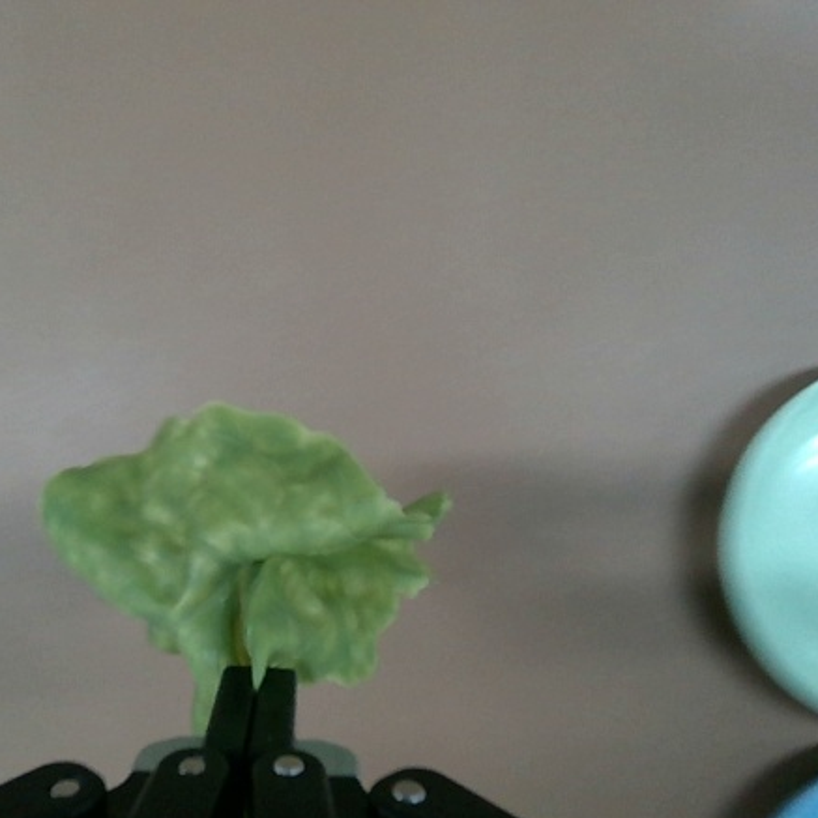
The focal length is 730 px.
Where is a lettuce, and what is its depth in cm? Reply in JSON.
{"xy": [242, 534], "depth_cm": 15.8}
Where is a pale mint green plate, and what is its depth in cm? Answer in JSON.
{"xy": [807, 541], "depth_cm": 38.3}
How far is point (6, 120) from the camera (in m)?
0.42
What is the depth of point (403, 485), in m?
0.41
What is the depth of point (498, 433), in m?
0.41
